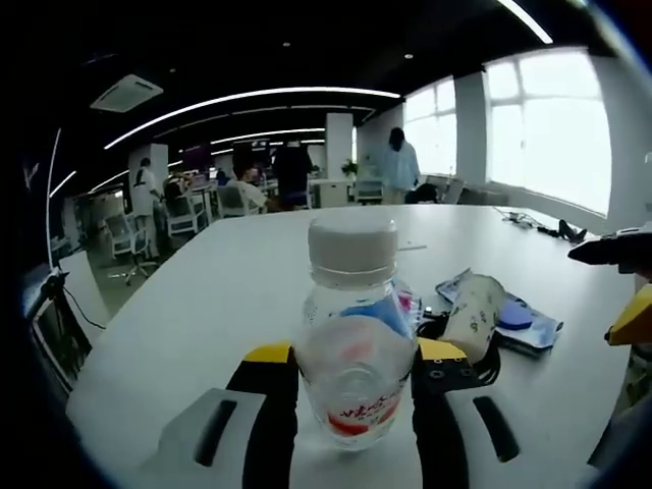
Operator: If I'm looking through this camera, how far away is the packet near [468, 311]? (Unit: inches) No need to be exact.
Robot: approx. 8 in
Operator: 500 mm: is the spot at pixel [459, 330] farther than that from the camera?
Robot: no
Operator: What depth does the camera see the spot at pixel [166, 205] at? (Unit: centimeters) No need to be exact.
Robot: approx. 198 cm
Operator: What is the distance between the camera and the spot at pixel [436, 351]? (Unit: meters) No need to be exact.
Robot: approx. 0.09 m
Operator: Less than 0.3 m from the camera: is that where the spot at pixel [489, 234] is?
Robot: no
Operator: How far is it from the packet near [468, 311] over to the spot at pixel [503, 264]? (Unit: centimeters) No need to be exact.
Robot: approx. 35 cm
